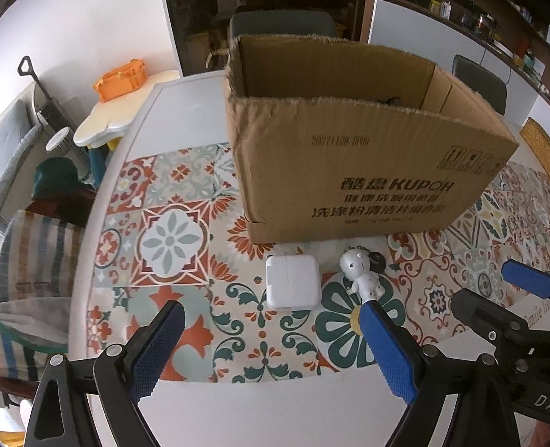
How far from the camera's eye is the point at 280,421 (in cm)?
14.1

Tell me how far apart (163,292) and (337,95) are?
27.8 centimetres

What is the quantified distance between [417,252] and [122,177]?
394mm

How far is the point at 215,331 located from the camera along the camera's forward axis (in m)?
0.183

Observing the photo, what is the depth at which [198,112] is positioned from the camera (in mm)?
357

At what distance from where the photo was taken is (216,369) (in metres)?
0.165

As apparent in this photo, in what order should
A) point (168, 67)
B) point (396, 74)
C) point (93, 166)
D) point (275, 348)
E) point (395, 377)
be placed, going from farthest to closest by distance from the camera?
point (168, 67), point (93, 166), point (396, 74), point (275, 348), point (395, 377)

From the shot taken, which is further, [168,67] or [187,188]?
[168,67]

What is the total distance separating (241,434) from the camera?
134 mm

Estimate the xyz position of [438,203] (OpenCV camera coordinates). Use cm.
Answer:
(15.0, -2.1, 17.5)

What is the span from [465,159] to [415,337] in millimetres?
164

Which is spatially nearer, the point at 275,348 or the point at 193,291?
the point at 275,348

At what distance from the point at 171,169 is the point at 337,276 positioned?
0.802 ft

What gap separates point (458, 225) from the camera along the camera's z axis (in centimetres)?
23.7

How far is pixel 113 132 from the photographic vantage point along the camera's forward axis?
828mm

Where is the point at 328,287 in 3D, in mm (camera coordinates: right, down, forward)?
(49, 58, 203)

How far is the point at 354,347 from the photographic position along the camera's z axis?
6.87 inches

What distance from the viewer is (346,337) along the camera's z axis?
179 millimetres

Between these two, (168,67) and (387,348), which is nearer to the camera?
(387,348)

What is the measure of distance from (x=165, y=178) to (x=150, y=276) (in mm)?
132

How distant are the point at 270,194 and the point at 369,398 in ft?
0.624

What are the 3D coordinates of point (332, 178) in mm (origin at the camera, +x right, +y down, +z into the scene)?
(37, -29, 144)

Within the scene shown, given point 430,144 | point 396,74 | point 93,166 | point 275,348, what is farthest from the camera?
point 93,166
